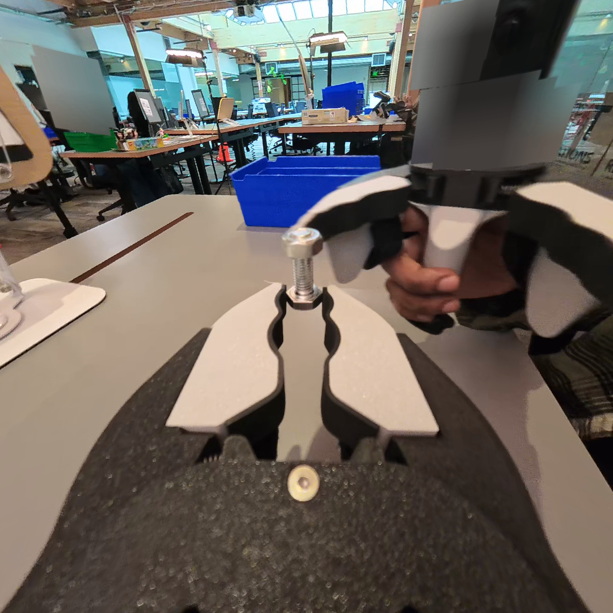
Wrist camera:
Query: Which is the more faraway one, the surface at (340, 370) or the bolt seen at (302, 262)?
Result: The bolt seen at (302, 262) is further.
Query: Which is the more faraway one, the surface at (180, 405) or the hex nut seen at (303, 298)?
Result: The hex nut seen at (303, 298) is further.
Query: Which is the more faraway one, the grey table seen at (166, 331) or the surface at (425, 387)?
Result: The grey table seen at (166, 331) is further.
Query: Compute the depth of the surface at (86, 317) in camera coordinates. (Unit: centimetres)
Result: 32.1 centimetres, roughly.
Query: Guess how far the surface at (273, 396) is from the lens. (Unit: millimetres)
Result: Looks like 70 millimetres.
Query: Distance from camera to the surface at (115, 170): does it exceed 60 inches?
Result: yes
